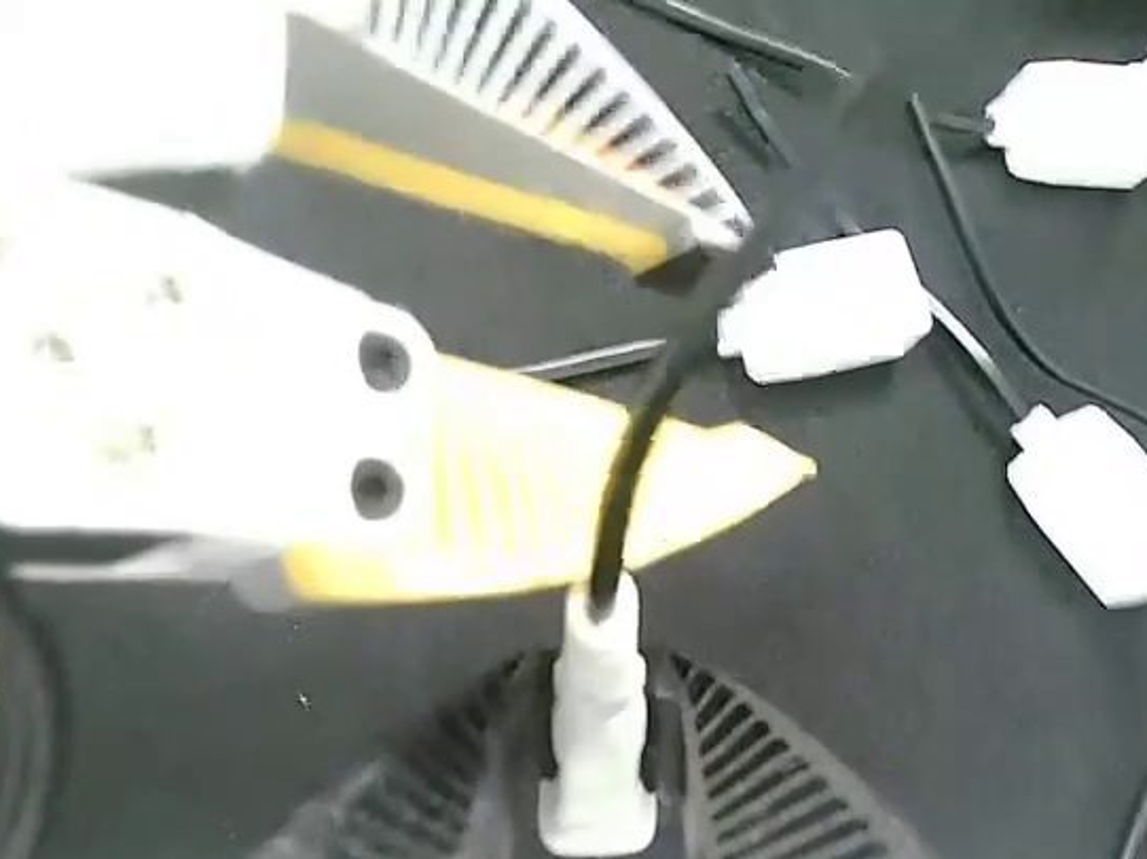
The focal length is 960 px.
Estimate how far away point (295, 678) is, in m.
0.21
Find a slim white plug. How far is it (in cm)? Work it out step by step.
Position in the image: (595, 773)
Edges: (551, 717), (646, 717)
Size in pixels = 646 - 551 = 95 px
True size ~ 1.2 cm
Depth = focal length * true size / size in pixels = 960 * 1.2 / 95 = 12.1 cm
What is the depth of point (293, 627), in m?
0.21
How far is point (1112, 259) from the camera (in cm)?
28.7
